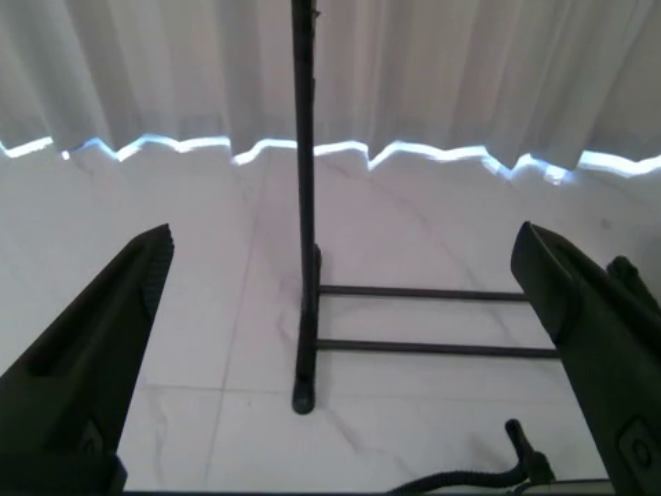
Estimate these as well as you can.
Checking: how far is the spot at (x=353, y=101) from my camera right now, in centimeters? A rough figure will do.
129 centimeters

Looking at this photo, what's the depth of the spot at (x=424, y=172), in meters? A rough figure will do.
1.36 meters

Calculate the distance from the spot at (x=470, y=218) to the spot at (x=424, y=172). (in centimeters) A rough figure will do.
23 centimeters

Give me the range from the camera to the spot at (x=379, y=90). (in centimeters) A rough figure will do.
122 centimeters

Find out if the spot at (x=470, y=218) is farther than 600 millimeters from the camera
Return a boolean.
true

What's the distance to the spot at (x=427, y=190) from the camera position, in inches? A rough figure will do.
51 inches

